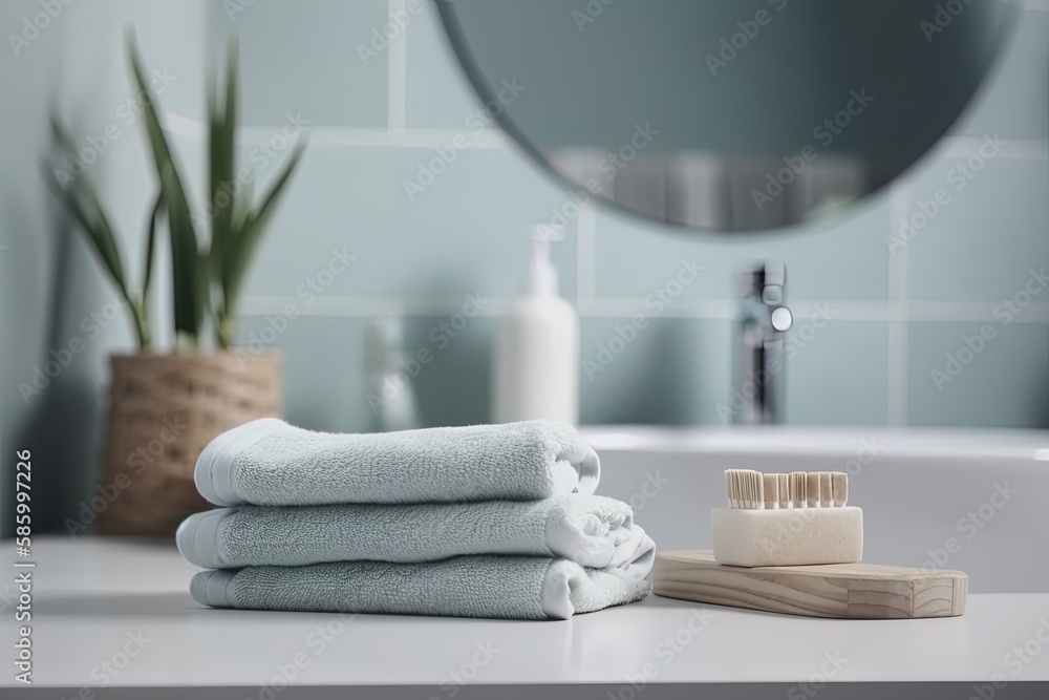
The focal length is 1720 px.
**What's the z-distance of the soap dispenser located at (538, 345) from the camera (centimeters)?**
148cm

**dist the woven basket planter located at (174, 429) to the folded towel located at (419, 531) (centimeters)?**
45cm

**The wooden tray is how far from the camera (centimeters)?**
97cm

